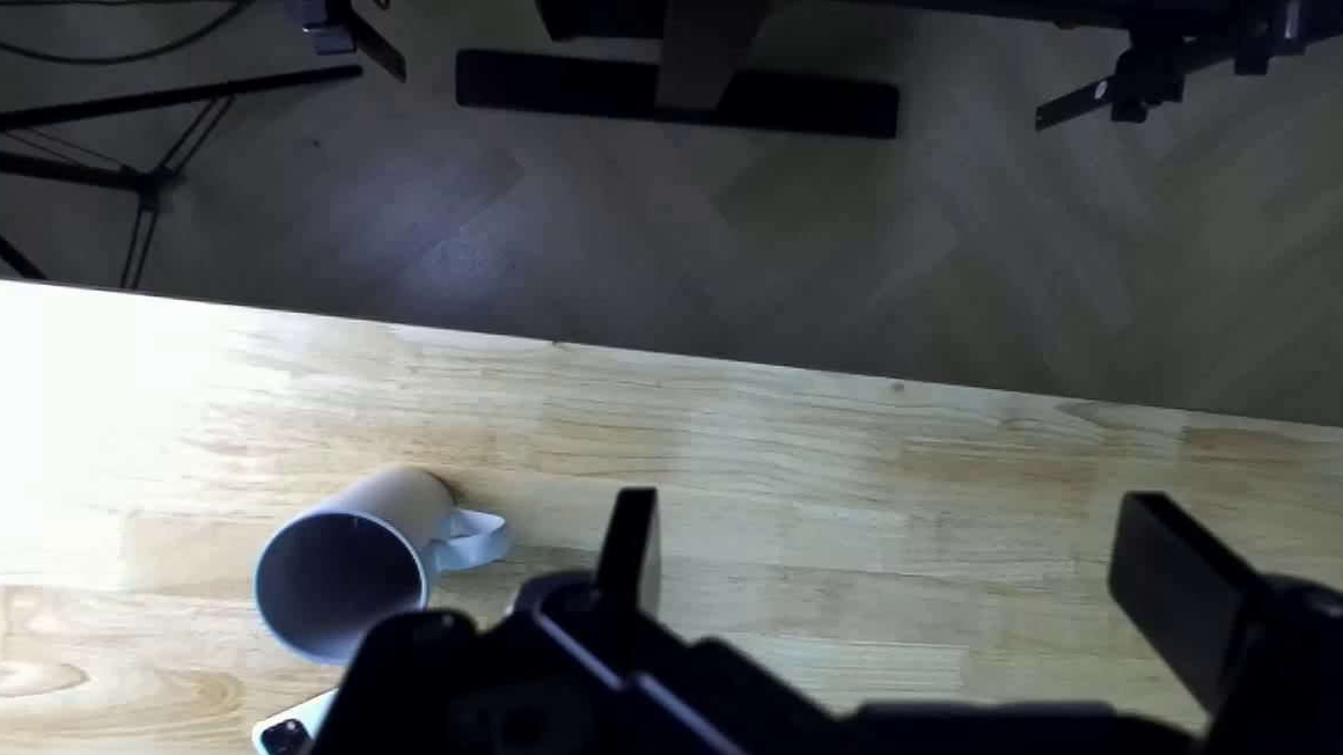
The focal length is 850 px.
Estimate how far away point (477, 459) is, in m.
0.556
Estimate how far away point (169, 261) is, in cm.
116.2
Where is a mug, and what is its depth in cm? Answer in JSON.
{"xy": [358, 561], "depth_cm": 54.1}
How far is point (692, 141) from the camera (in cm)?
122.7
